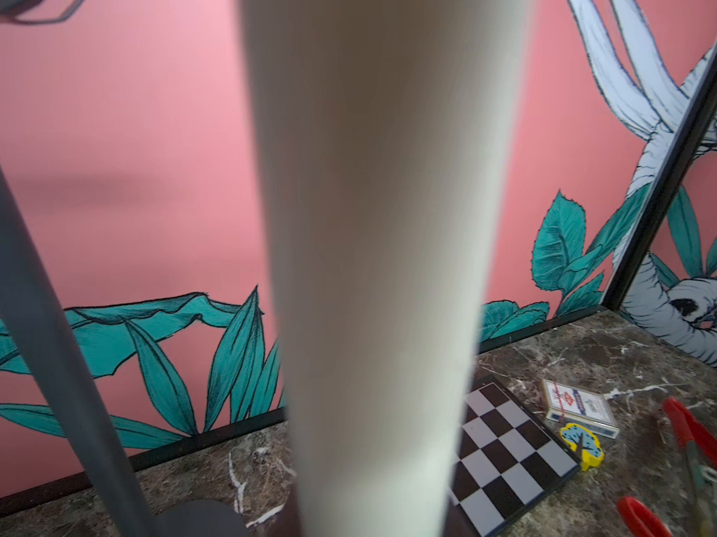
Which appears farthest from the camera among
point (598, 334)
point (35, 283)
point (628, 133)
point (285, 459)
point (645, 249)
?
point (645, 249)

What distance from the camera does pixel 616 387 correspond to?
19.98 inches

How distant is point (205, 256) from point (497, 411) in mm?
423

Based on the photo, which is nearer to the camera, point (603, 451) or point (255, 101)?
point (255, 101)

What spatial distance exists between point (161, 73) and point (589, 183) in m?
0.684

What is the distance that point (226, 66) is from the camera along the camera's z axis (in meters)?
0.276

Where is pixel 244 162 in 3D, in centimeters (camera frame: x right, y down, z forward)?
(-12.0, -10.5, 31.4)

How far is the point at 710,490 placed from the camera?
1.228 feet

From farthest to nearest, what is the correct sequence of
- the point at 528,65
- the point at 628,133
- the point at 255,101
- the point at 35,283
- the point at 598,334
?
the point at 598,334
the point at 628,133
the point at 528,65
the point at 35,283
the point at 255,101

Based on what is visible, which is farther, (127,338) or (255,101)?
(127,338)

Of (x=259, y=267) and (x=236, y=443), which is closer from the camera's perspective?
(x=259, y=267)

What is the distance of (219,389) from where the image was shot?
411 mm

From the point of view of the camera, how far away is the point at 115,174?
0.275 metres

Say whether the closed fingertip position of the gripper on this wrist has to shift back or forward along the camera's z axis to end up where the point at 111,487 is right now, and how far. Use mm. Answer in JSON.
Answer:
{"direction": "forward", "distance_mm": 91}

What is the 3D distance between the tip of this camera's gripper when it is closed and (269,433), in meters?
0.370

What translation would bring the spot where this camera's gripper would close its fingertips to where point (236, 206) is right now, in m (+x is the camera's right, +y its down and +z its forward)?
(-0.134, -0.112, 0.232)

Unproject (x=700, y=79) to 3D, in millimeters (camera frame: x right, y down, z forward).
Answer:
(641, -332, 548)

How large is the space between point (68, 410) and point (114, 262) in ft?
0.617

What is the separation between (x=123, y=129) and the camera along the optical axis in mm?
264

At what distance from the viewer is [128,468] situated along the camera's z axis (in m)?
0.198

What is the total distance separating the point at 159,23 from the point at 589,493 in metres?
0.640

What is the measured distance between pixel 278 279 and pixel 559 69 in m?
0.557

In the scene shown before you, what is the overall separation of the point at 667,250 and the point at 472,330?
871mm

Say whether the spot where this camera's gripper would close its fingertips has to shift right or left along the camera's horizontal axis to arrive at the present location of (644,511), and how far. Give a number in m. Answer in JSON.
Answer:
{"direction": "right", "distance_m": 0.277}

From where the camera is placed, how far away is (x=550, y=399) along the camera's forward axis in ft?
1.498

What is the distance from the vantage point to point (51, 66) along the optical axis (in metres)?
0.232

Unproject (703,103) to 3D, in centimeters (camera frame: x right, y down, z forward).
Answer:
(65.5, -29.3, 55.5)
